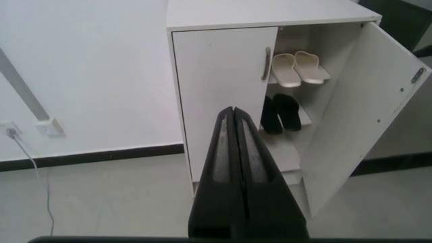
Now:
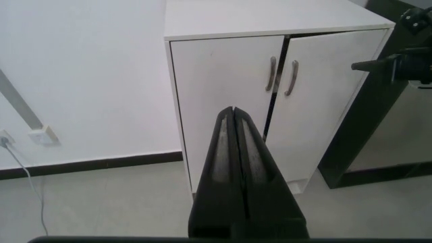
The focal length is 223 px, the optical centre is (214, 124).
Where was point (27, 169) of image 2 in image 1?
[34, 160]
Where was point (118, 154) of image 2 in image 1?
[121, 146]
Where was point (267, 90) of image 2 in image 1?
[263, 79]
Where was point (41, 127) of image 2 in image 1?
[47, 118]
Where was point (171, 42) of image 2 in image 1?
[173, 32]
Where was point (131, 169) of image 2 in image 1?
[134, 161]
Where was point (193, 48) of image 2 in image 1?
[193, 38]
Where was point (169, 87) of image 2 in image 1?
[170, 80]
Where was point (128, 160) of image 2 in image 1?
[131, 152]
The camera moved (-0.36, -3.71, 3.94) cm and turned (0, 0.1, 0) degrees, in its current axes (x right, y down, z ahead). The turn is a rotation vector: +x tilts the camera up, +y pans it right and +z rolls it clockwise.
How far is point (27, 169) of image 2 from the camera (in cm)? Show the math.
Match in image 1: (34, 160)
Lens distortion: small
With the camera's turn undone = (34, 160) rotated by (0, -0.1, 0) degrees = (33, 160)
Shift in y = 160 - 169 = -9 px, too small to triangulate
Depth by eye: about 113.6 cm
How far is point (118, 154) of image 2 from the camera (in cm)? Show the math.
Match in image 1: (121, 146)
Lens distortion: small
With the camera's turn undone = (121, 146) rotated by (0, -0.1, 0) degrees = (121, 146)
Shift in y = 146 - 154 = -8 px, too small to triangulate
Depth by eye: about 116.0 cm
